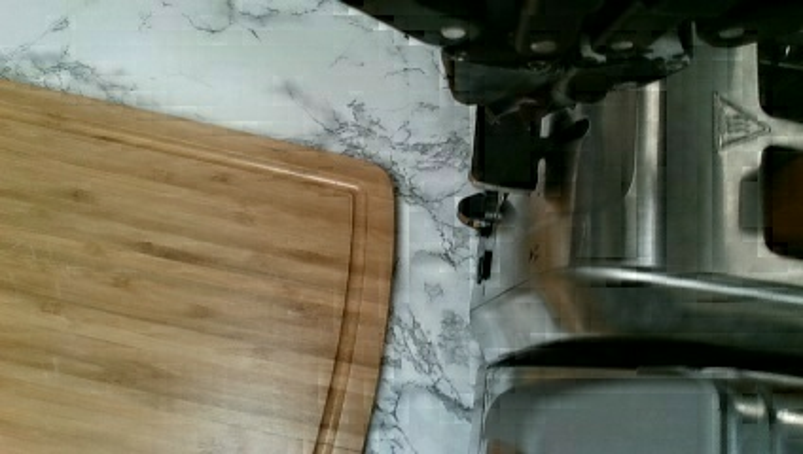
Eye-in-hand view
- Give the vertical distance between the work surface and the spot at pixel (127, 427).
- Its height is 0.8in.
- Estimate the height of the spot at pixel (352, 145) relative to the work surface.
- It's 0.0in up.
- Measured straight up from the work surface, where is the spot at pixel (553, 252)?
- Its height is 6.2in.
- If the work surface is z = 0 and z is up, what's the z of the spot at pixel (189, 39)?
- It's 0.0in up.
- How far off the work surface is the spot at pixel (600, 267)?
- It's 6.8in up.
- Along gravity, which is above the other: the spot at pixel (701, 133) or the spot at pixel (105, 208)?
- It's the spot at pixel (701, 133).
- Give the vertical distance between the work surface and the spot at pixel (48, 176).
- It's 0.7in up.
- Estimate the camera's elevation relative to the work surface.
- It's 14.4in up.
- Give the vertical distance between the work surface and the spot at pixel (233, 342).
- Its height is 0.7in.
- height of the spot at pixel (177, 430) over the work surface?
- Its height is 0.8in.
